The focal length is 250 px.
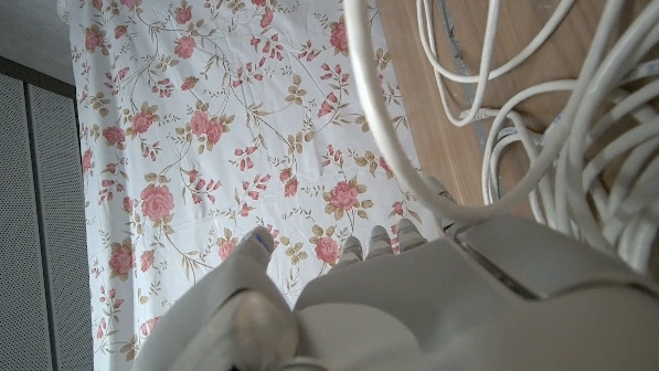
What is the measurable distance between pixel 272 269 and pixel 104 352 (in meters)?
0.430

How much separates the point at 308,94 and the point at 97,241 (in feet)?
2.023

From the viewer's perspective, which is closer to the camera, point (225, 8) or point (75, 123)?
point (225, 8)

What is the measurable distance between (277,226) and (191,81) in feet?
1.368

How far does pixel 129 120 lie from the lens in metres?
0.622

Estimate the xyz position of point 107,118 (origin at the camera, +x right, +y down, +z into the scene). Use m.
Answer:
(-0.601, -0.165, 0.651)

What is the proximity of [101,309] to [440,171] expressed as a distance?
0.785m

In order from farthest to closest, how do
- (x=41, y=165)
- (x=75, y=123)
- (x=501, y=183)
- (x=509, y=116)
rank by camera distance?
(x=75, y=123) > (x=41, y=165) > (x=501, y=183) > (x=509, y=116)

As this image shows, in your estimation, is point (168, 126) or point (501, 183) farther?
point (168, 126)

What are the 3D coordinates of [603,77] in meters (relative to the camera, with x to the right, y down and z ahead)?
(0.108, -0.039, 0.103)

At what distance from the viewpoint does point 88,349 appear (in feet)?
3.337

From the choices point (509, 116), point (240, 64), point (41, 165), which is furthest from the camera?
point (41, 165)

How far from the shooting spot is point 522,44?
0.165 meters

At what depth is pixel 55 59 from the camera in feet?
3.821

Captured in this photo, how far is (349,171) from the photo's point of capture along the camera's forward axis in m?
0.520

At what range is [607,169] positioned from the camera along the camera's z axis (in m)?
0.124

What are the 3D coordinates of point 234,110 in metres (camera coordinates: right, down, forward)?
(-0.229, -0.164, 0.588)

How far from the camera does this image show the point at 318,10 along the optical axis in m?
0.588

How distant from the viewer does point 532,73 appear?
0.162m

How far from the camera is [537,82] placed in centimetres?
15.9

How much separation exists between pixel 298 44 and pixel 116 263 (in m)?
0.652

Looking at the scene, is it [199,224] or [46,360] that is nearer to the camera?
[199,224]

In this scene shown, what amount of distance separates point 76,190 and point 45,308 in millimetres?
513
